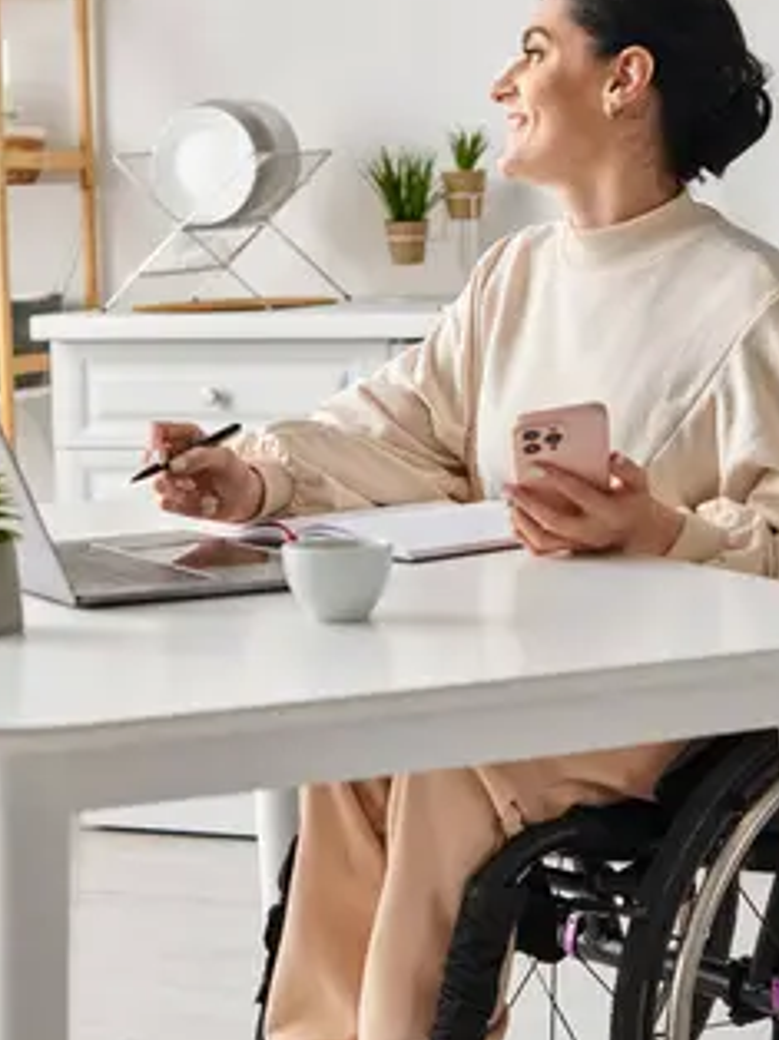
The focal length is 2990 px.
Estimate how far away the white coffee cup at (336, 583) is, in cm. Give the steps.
Endpoints: (283, 568), (391, 568)
Actual span ≈ 8.2 cm
Span in the image = 391 - 283 = 108 px
Depth = focal length · actual span / span in the image = 2990 · 8.2 / 108 = 227.0 cm
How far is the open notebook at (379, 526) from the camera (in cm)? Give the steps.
Endpoints: (187, 539), (511, 521)
Actual span ≈ 29.4 cm
Span in the image = √((511 - 187)² + (539 - 521)²) = 324 px
Depth = focal length · actual span / span in the image = 2990 · 29.4 / 324 = 271.3 cm
